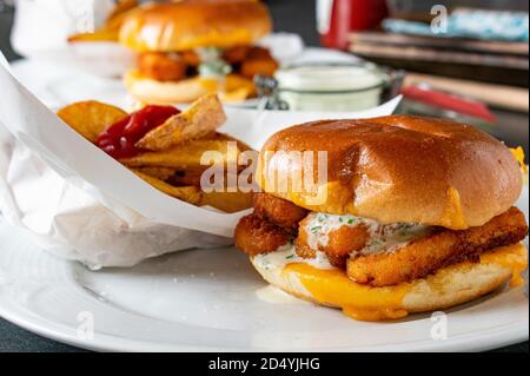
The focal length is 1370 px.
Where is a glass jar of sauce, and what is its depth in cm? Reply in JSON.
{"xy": [332, 86], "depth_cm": 87.9}
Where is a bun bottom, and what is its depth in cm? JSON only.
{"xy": [185, 88], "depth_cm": 101.7}
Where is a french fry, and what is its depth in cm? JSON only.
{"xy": [184, 156], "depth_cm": 65.5}
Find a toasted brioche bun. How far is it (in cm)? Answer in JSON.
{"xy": [397, 170], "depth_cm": 56.1}
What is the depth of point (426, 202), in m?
0.558
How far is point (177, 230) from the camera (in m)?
0.657
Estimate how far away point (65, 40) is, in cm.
108.2
